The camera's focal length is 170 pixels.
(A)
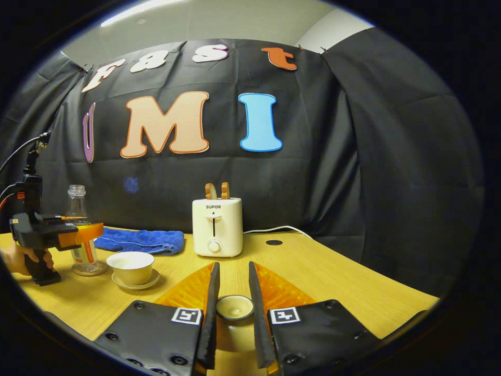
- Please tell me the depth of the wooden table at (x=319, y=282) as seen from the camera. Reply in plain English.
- About 244 mm.
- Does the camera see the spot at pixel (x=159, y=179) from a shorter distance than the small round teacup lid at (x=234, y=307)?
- no
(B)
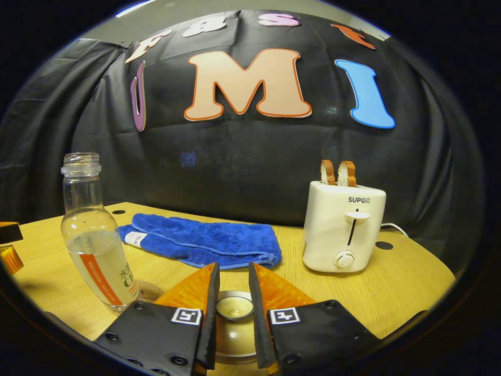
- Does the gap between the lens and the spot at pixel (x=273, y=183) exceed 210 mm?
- yes
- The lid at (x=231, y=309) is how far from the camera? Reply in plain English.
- It's 81 mm away.
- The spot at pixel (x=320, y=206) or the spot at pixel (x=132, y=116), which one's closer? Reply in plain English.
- The spot at pixel (x=320, y=206) is the nearer one.
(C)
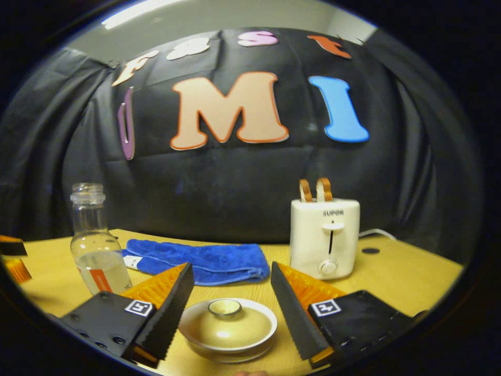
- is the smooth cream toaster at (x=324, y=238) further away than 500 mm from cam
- no
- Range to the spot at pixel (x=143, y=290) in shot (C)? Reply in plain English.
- Depth: 74 mm.
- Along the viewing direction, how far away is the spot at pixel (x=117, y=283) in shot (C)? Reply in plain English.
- 101 mm.
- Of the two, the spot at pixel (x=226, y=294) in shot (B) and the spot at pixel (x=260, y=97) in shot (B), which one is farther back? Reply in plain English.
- Farther: the spot at pixel (x=260, y=97) in shot (B)
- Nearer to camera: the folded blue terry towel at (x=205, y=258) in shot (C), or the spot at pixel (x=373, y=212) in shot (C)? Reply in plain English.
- The folded blue terry towel at (x=205, y=258) in shot (C), I think.
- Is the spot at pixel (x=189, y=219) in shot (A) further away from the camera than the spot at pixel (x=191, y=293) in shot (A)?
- yes
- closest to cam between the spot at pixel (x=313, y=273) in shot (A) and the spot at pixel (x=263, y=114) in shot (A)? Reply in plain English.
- The spot at pixel (x=313, y=273) in shot (A), I think.
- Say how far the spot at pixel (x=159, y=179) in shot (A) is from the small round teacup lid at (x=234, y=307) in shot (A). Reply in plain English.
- ~604 mm
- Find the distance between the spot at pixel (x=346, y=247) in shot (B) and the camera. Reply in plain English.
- Its depth is about 214 mm.
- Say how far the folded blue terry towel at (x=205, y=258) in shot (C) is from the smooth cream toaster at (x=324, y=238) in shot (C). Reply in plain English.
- Looks like 251 mm.
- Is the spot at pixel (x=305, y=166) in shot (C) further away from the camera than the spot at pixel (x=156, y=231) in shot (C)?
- no
